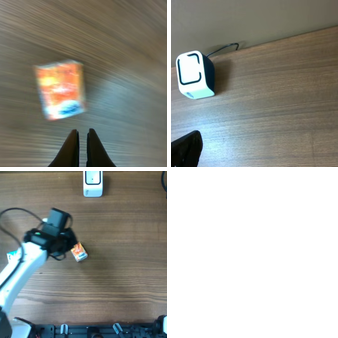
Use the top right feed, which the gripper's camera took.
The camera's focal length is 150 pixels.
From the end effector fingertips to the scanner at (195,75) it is 0.395 m.
